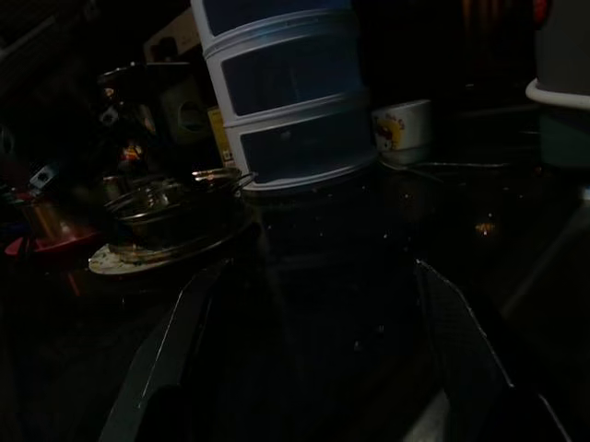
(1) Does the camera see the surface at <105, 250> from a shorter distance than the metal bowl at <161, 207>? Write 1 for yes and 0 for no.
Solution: 0
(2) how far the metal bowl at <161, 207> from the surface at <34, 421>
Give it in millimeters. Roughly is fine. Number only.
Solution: 205
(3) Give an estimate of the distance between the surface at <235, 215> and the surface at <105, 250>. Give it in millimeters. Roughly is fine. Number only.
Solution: 172
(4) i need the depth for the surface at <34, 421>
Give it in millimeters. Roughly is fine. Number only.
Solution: 191
